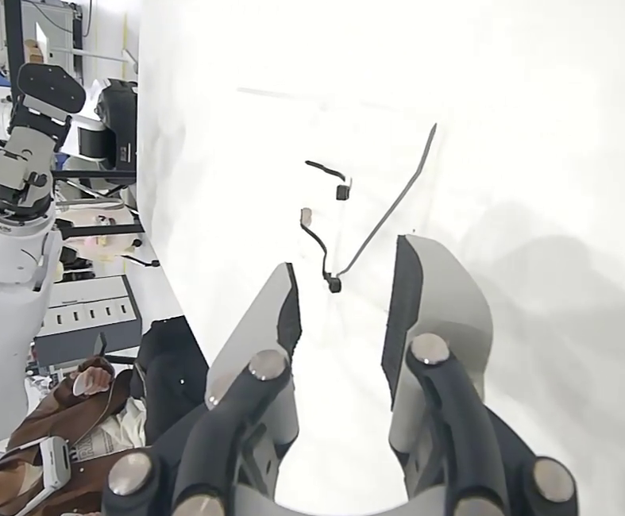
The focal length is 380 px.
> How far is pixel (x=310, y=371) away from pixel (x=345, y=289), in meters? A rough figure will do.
Around 0.07 m, point to point.
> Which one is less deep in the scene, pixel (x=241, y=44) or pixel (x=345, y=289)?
Pixel (x=345, y=289), by the look of it.
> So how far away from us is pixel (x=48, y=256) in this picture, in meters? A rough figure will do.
0.51 m or so.
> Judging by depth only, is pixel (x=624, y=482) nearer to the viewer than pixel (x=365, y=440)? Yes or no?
Yes
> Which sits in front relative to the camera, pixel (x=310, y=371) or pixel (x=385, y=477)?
Pixel (x=385, y=477).
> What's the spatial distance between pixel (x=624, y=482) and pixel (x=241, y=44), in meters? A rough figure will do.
0.31 m
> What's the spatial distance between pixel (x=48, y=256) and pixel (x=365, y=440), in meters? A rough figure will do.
About 0.48 m, straight-line.
